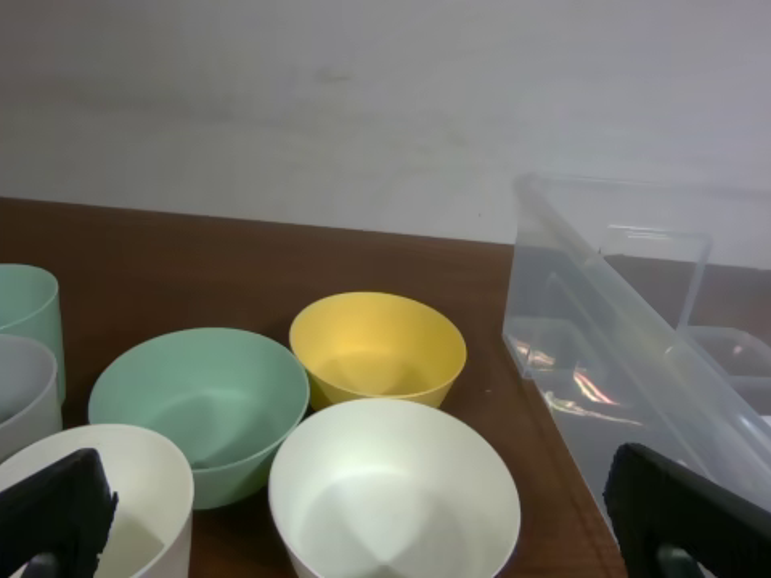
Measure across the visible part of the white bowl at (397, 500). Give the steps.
Real size ≈ 11.5 cm
Opposite edges: (270, 488), (514, 488)
Size in the image = 514 − 270 = 244 px
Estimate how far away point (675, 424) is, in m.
0.221
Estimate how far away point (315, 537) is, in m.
0.263
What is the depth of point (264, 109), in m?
0.561
